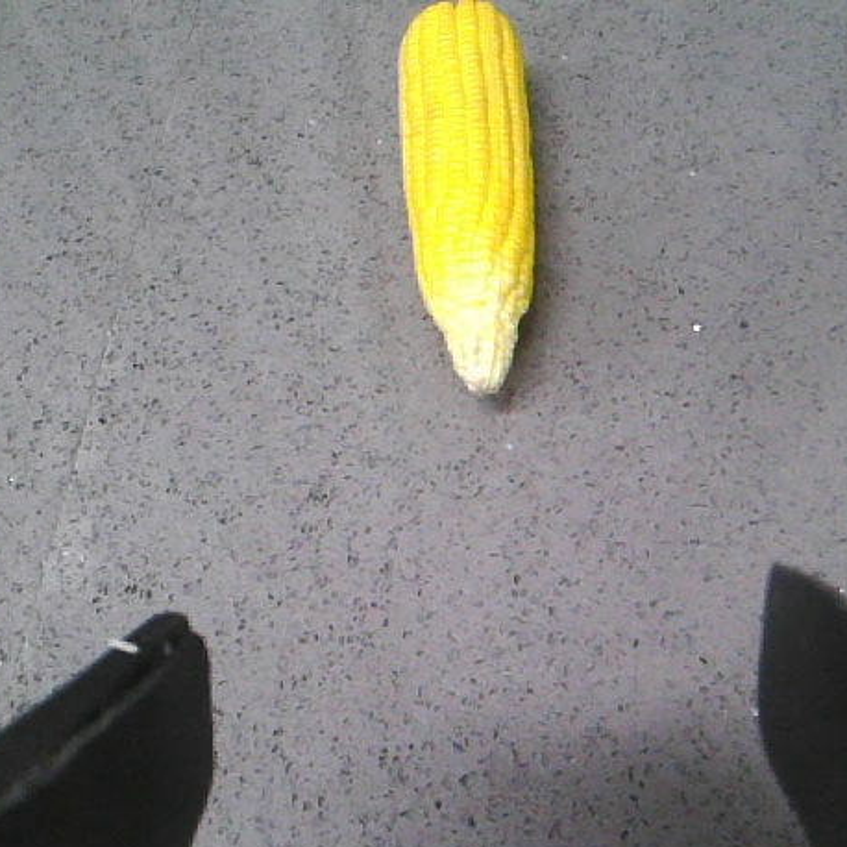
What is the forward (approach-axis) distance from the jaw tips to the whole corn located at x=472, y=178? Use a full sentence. The remaining forward travel before the fingers are even with the whole corn located at x=472, y=178 is 23.2 centimeters.
